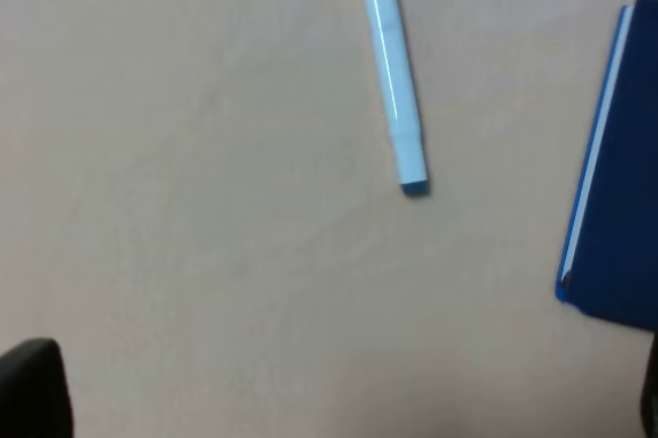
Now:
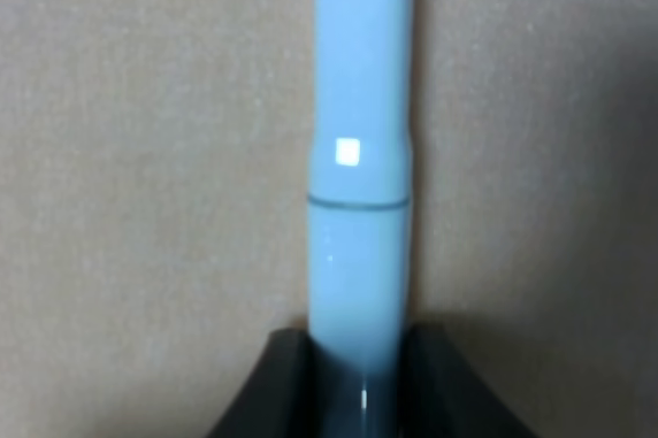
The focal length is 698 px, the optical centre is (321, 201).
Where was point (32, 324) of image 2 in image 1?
[185, 56]
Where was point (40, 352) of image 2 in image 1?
[188, 68]
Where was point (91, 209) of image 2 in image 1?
[206, 6]
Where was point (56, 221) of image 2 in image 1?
[194, 12]
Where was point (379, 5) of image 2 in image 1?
out of view
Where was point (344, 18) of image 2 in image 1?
out of view
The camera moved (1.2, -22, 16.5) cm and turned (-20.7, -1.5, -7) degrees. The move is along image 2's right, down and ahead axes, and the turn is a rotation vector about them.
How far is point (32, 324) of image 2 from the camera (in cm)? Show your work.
In image 1: (185, 56)
Lens distortion: small
Corrected for the turn = (185, 56) rotated by (20.7, 1.5, 7) degrees = (222, -259)
Disparity in y = -259 - 324 = -583 px
Pixels from centre = -259 - 201 = -460 px
Depth = (focal length * move down - pixels from centre * move ahead) / disparity = (698 * (-22) - (-460) * 16.5) / (-583) = (-15356 - (-7590)) / (-583) = -7766 / (-583) = 13.3 cm
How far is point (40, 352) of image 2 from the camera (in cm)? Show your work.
In image 1: (188, 68)
Lens distortion: small
Corrected for the turn = (188, 68) rotated by (20.7, 1.5, 7) degrees = (225, -242)
Disparity in y = -242 - 352 = -594 px
Pixels from centre = -242 - 201 = -443 px
Depth = (focal length * move down - pixels from centre * move ahead) / disparity = (698 * (-22) - (-443) * 16.5) / (-594) = (-15356 - (-7309.5)) / (-594) = -8046.5 / (-594) = 13.5 cm
